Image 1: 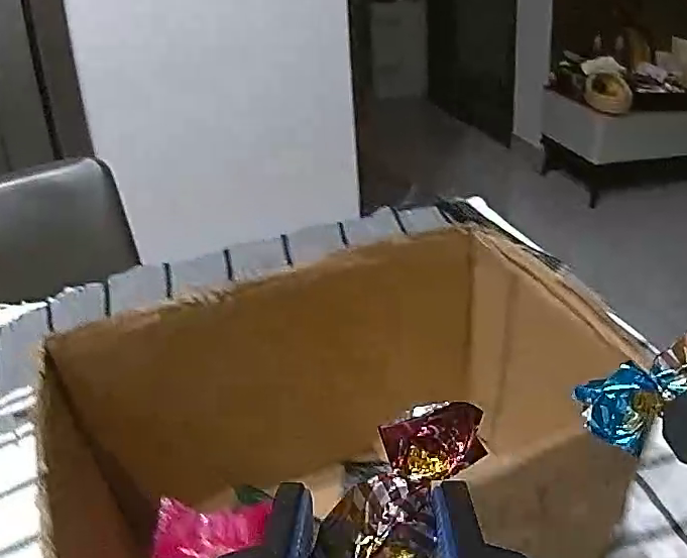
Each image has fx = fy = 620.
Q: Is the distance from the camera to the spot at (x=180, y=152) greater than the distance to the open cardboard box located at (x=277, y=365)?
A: Yes
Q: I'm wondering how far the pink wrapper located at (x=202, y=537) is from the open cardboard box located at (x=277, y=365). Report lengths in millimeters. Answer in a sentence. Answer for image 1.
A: As the crow flies, the open cardboard box located at (x=277, y=365) to the pink wrapper located at (x=202, y=537) is 96 mm.
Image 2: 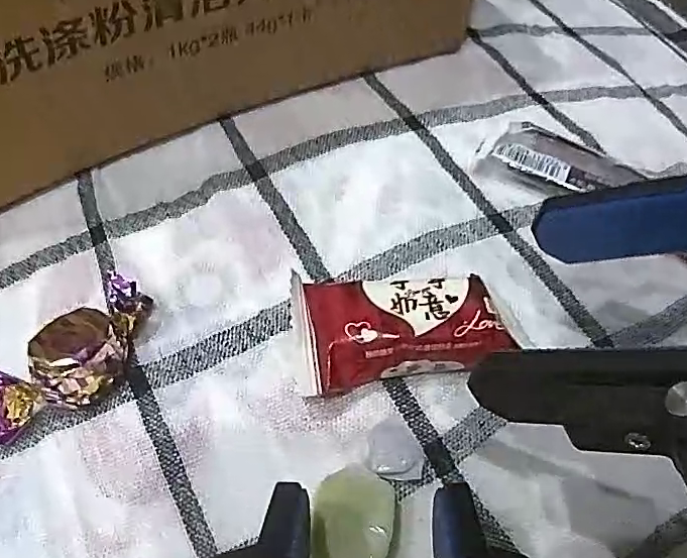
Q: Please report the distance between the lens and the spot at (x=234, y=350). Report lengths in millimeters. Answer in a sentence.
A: The photo places the spot at (x=234, y=350) at a depth of 160 mm.
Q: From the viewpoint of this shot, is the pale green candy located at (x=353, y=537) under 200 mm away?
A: Yes
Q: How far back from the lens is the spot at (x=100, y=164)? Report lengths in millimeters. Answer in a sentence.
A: Along the camera's viewing axis, the spot at (x=100, y=164) is 201 mm out.
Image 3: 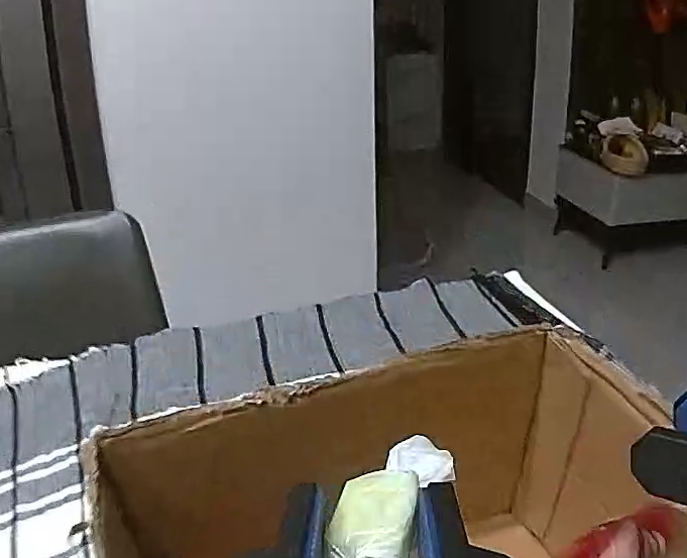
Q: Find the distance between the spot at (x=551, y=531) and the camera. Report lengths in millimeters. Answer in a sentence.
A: The z-distance from the camera to the spot at (x=551, y=531) is 332 mm.
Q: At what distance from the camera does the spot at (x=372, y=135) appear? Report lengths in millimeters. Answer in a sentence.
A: The distance from the camera to the spot at (x=372, y=135) is 1379 mm.
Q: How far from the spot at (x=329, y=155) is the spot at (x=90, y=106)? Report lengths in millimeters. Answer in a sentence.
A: A straight line from the spot at (x=90, y=106) to the spot at (x=329, y=155) would be 534 mm long.
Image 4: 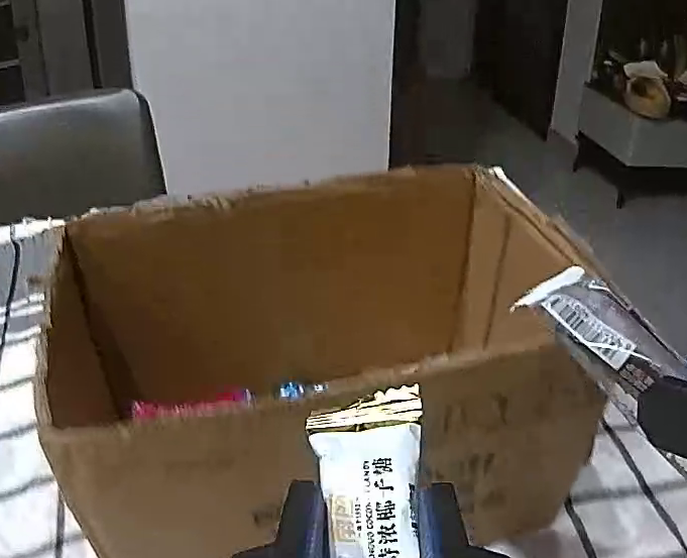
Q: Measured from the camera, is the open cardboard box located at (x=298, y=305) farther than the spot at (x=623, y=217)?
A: No
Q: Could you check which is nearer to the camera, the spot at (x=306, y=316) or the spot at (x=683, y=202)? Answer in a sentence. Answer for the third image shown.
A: From the camera's viewpoint, the closer of the spot at (x=306, y=316) and the spot at (x=683, y=202) is the spot at (x=306, y=316).
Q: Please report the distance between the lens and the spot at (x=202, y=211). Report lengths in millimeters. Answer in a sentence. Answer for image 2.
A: The spot at (x=202, y=211) has a depth from the camera of 189 mm.
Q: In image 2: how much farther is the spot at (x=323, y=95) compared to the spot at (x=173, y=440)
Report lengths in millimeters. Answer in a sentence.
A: Behind the spot at (x=173, y=440), at a greater camera distance, sits the spot at (x=323, y=95), by 84 mm.
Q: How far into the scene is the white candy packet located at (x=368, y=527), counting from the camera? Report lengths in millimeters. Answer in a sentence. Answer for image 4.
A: The white candy packet located at (x=368, y=527) is at a depth of 116 mm.
